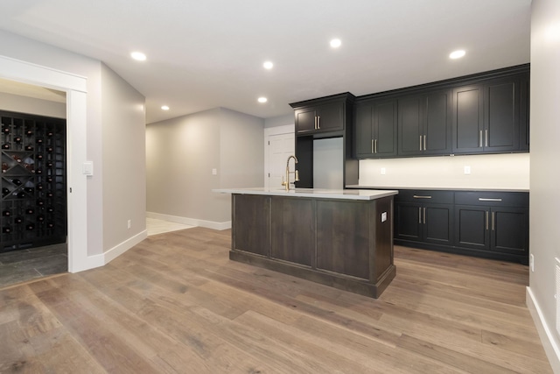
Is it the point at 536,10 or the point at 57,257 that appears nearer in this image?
the point at 536,10

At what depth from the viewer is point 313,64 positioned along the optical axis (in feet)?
10.9

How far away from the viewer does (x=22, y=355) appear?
1600 mm

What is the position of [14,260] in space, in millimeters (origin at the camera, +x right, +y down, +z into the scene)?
(-3528, 976, 3449)

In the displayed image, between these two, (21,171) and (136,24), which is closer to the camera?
(136,24)

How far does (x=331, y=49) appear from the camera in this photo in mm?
2936

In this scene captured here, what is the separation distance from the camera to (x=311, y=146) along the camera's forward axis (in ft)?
18.0

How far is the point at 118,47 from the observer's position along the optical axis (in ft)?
9.46

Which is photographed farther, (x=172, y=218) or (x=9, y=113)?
(x=172, y=218)

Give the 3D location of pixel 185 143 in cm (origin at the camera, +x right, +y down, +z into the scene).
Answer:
(-217, -101, 600)

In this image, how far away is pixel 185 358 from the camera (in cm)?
157

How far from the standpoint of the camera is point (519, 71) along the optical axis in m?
3.35

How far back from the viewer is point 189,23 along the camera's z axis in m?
2.43

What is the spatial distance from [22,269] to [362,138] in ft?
16.9

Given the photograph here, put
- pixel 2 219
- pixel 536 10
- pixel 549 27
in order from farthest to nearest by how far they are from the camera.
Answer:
pixel 2 219 > pixel 536 10 > pixel 549 27

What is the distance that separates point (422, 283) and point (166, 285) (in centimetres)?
261

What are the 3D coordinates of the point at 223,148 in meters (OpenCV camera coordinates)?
(-1.18, -0.80, 5.41)

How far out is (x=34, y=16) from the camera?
7.64 feet

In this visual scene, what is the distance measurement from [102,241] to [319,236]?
2717mm

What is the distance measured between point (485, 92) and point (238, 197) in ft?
12.1

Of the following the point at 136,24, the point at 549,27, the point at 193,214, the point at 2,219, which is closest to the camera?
the point at 549,27

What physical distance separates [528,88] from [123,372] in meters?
5.01

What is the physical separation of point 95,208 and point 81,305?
135 centimetres
